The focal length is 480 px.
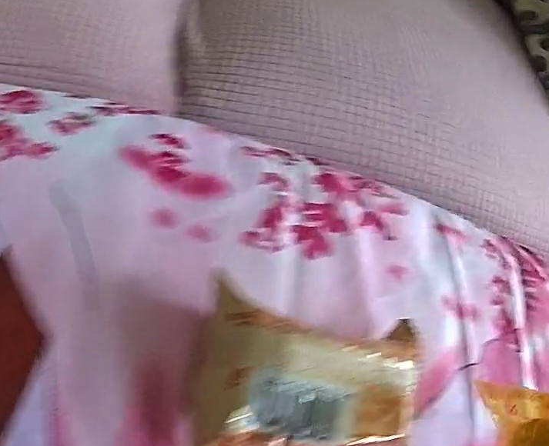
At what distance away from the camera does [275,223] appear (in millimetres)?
225

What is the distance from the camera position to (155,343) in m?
0.167

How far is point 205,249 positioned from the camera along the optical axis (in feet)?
0.656

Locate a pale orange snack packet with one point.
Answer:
(302, 387)

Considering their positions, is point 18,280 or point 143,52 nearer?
point 18,280

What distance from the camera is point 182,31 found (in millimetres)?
353

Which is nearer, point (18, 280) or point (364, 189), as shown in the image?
point (18, 280)

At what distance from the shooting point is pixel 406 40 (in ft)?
1.276

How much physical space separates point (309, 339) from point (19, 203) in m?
0.128

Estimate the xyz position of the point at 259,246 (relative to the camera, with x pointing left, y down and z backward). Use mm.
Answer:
(7, 11, -213)

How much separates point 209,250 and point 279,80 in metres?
0.166

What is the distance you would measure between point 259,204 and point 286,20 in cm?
20.0

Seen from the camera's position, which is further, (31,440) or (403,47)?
(403,47)

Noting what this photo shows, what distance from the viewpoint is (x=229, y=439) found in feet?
0.452

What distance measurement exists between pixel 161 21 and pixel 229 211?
0.204m

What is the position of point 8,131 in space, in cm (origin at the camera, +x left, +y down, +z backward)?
(12.1, -4.9, -19.6)

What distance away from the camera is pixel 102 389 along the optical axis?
5.84 inches

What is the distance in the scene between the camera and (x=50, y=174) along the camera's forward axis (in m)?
0.190
